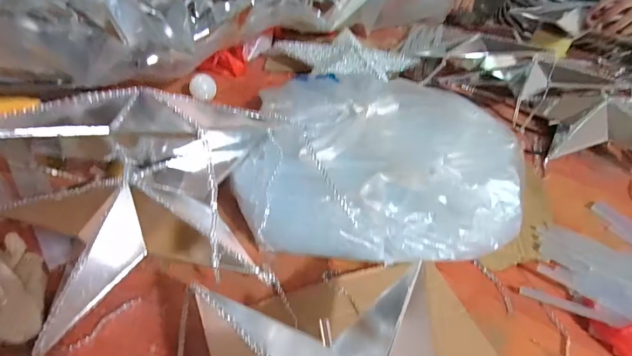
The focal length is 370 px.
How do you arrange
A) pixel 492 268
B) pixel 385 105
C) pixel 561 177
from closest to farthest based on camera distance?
pixel 492 268 → pixel 385 105 → pixel 561 177

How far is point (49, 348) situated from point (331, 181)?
253 millimetres

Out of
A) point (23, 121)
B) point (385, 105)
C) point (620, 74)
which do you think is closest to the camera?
point (23, 121)

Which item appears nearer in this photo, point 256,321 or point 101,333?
point 256,321

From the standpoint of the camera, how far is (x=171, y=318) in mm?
298

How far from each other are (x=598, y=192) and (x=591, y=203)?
0.040 m

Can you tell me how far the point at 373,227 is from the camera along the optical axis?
33.4 centimetres

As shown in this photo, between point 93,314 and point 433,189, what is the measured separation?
30.8cm

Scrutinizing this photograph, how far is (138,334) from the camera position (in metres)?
0.289

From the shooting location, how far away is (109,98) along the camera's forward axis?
0.311 meters

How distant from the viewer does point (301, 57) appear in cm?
64.0

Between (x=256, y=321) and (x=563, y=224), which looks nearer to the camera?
(x=256, y=321)

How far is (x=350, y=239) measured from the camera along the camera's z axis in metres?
0.337

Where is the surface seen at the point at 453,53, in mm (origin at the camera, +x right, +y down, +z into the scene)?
(268, -243, 714)

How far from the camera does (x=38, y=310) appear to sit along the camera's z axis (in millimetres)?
281

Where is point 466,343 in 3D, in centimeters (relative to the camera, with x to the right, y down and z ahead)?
(12.7, 14.0, 31.1)

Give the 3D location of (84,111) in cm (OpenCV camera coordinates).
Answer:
(-18.5, -5.3, 29.4)

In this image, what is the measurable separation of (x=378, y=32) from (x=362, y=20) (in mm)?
152

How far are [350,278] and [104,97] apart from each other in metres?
0.262

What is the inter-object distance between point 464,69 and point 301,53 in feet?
1.043

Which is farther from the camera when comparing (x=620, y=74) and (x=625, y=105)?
(x=620, y=74)

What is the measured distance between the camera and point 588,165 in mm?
541

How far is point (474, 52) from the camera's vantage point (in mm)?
688
